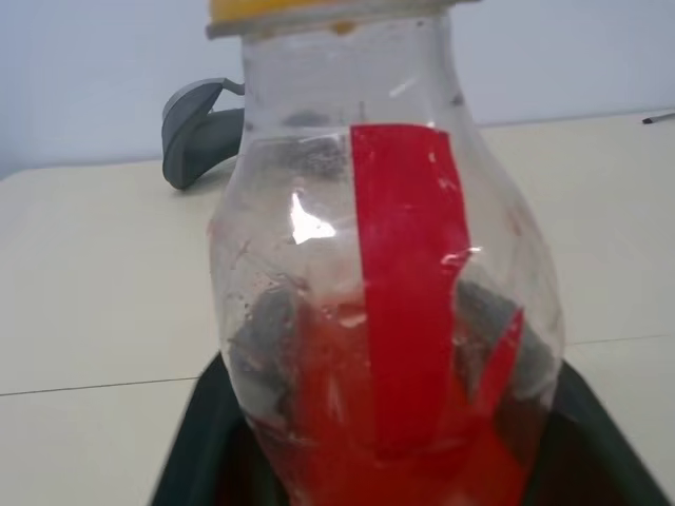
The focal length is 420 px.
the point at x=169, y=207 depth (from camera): 0.355 m
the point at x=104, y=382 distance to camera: 0.190 m
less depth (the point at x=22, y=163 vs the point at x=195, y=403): the point at x=195, y=403
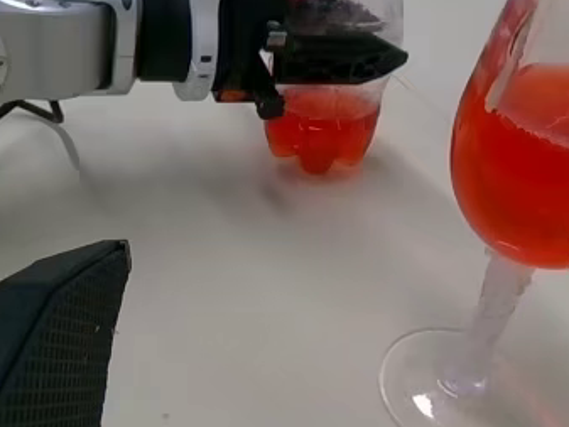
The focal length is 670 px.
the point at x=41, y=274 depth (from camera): 0.081 m
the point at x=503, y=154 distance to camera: 0.185 m
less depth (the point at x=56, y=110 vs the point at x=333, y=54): the point at x=333, y=54
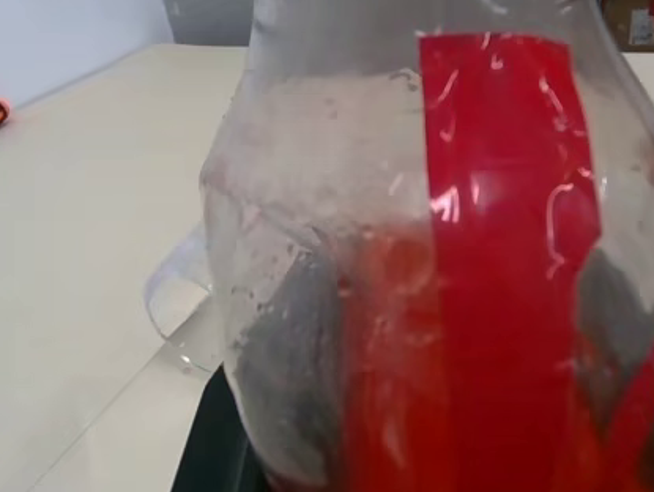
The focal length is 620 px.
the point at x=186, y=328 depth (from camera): 0.336 m
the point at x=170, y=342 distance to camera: 0.330 m
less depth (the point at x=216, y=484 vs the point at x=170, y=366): the point at x=216, y=484
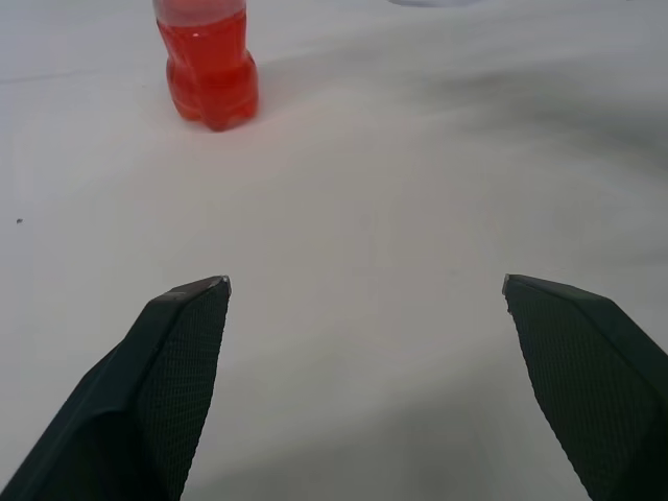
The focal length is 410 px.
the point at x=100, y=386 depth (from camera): 0.060 m
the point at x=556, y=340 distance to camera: 0.081 m
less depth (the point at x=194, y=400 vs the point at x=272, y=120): the point at x=194, y=400
